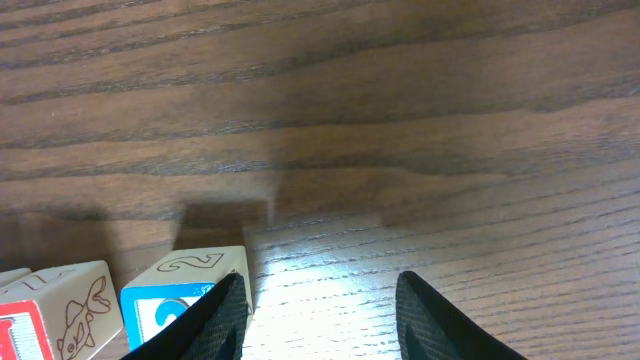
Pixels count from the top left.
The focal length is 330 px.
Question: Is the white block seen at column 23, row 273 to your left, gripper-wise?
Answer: yep

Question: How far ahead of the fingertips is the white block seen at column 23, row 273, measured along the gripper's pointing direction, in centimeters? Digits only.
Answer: 2.4

